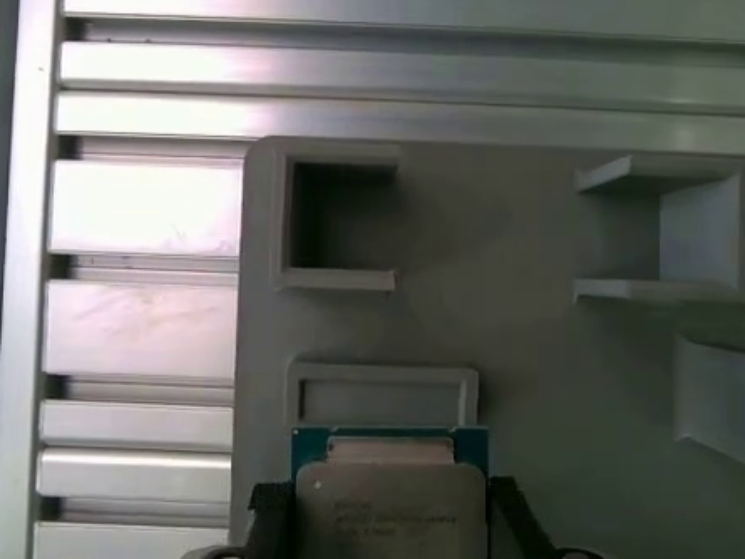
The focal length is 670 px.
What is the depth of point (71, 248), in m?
0.220
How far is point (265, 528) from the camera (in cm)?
12.8
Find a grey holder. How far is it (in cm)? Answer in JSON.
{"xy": [673, 213], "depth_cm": 20.5}
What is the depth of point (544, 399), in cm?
21.2
